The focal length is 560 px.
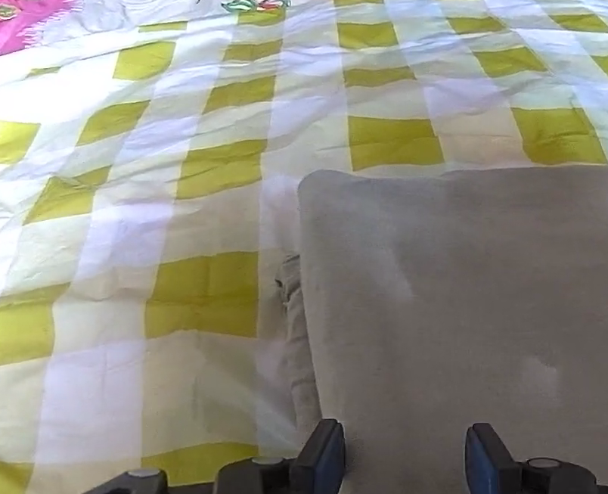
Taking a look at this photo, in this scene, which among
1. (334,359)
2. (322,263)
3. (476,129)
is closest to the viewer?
(334,359)

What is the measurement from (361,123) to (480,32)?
21.7 centimetres

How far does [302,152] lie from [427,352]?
19.1 centimetres

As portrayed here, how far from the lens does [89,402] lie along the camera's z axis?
0.805 feet

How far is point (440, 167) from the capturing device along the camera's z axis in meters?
0.330

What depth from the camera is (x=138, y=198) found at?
351 mm

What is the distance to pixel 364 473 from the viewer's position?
0.159 metres

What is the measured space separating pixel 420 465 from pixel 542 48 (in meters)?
0.421

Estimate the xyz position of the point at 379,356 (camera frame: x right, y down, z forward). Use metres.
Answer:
(0.026, 0.039, 0.196)

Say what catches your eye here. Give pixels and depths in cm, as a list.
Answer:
- yellow-checked duvet cover (158, 141): 40.5 cm

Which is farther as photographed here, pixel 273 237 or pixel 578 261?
pixel 273 237

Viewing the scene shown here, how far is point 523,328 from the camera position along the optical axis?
20.5 cm

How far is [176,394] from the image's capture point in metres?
0.241

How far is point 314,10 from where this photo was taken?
0.601 m

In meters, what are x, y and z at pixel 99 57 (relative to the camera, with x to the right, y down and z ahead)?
(-0.218, -0.197, 0.540)

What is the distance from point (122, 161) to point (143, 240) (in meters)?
0.101

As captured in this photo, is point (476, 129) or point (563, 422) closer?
point (563, 422)

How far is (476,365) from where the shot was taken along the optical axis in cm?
19.2
